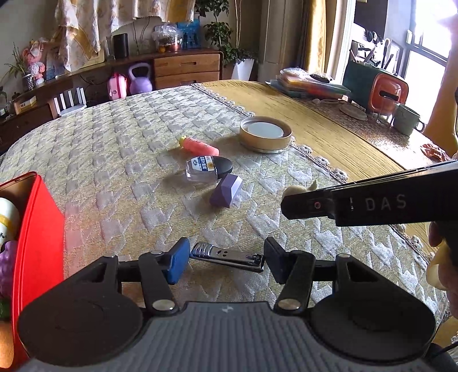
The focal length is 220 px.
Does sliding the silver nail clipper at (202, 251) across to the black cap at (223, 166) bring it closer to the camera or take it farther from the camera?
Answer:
farther
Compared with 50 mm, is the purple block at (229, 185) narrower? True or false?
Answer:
true
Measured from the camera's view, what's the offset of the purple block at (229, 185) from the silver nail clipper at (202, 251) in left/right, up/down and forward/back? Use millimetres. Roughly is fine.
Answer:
20 right, 50 up, 55 forward
